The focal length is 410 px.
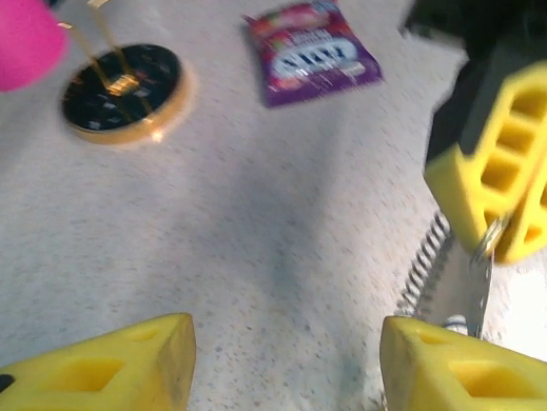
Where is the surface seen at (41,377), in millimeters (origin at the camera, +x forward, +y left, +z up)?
(67, 37, -28)

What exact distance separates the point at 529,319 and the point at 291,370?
0.620 ft

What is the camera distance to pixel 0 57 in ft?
1.00

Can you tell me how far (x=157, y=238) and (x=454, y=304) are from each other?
302 mm

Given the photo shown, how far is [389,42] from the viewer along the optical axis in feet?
1.63

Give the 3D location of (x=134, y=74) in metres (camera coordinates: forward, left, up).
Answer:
(0.499, 0.171, 0.161)

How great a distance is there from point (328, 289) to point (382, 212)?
90mm

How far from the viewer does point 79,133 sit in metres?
0.47

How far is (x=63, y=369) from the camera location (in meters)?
0.07

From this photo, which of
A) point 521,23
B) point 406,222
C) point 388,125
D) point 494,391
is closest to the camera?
point 494,391

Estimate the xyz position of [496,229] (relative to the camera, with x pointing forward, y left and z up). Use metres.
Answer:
(0.131, -0.072, -0.008)

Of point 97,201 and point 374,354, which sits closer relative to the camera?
point 374,354

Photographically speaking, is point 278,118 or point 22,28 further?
point 278,118

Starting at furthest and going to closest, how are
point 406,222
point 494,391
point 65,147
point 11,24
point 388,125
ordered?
point 65,147 > point 388,125 > point 406,222 > point 11,24 > point 494,391

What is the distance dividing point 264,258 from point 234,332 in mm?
69

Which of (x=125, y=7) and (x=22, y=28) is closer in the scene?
(x=22, y=28)

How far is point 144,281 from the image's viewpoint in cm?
37.9

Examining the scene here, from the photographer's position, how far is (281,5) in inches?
22.27

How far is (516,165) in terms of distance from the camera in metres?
0.13

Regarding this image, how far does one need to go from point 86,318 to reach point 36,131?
26.5 centimetres

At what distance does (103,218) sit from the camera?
1.381ft

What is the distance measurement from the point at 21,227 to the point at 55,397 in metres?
0.43

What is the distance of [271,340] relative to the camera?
0.34 m
